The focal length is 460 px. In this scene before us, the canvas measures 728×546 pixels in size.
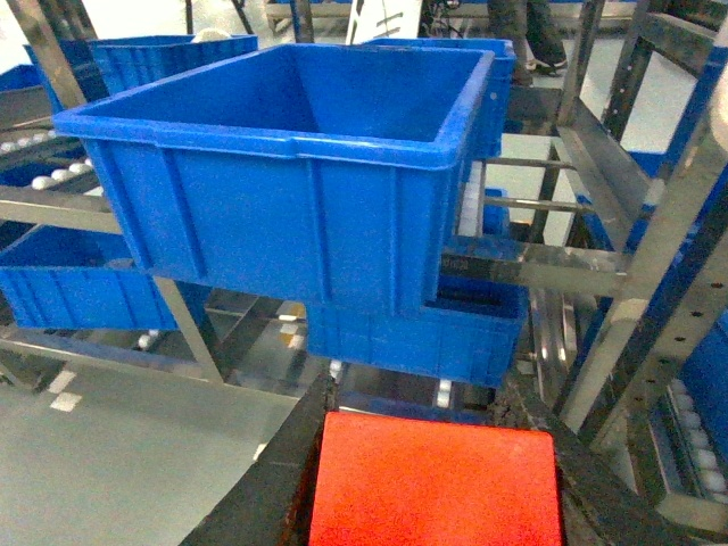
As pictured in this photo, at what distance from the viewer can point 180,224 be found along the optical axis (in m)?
0.428

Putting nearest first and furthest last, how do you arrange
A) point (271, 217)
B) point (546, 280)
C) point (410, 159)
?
point (410, 159) < point (271, 217) < point (546, 280)

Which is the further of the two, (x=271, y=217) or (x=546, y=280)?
(x=546, y=280)

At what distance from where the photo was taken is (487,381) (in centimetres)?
88.4

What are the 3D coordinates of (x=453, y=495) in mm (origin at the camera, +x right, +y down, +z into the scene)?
(11, 30, 64)

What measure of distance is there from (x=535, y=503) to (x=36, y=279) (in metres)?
1.139

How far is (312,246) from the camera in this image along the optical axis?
1.307 ft

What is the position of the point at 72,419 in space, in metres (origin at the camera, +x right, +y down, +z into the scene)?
(-0.788, 0.359, 1.163)

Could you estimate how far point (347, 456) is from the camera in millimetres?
68

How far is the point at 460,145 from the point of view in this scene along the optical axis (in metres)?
0.336

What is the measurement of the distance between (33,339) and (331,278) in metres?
0.982

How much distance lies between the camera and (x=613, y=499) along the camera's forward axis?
0.065m

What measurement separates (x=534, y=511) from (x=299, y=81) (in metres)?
0.836

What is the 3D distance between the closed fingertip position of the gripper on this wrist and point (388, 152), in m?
0.247

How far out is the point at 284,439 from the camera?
2.76 inches

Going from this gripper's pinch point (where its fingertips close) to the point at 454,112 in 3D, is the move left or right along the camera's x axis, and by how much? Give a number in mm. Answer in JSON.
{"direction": "right", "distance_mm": 60}

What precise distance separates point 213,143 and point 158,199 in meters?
0.107

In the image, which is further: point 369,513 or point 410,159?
point 410,159

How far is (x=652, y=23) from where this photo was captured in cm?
88.9

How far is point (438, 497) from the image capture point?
0.064m

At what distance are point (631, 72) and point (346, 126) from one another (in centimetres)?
63.3

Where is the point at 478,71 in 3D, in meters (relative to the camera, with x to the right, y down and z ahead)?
(0.126, -0.261, 0.564)

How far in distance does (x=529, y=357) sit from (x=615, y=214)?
0.425 metres

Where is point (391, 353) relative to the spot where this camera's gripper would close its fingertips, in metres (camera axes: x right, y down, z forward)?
(0.022, 0.121, 0.801)

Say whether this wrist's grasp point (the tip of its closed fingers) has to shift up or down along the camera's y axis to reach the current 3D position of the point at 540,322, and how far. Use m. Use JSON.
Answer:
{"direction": "down", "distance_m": 0.070}

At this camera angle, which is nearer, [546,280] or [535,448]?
[535,448]

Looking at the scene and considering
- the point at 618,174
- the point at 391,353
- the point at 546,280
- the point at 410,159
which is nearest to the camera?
the point at 410,159
